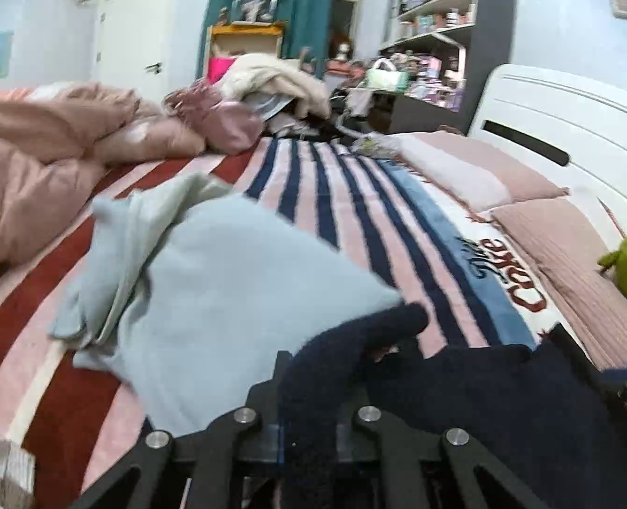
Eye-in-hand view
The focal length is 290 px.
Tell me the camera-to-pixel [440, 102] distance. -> Pixel [440, 102] sits about 136.0 centimeters away.
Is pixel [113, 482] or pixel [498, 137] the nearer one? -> Pixel [113, 482] is in front.
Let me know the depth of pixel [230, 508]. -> Its depth is about 3.9 centimeters.
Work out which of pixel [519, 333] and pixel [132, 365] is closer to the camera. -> Pixel [132, 365] is closer to the camera.
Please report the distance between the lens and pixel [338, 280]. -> About 16.4 centimeters.
